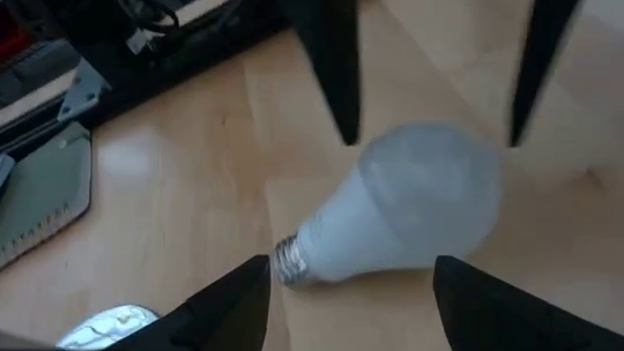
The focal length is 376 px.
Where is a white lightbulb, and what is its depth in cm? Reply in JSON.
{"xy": [408, 221], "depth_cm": 14.8}
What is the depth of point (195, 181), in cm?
27.2
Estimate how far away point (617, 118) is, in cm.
17.9
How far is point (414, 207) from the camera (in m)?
0.147
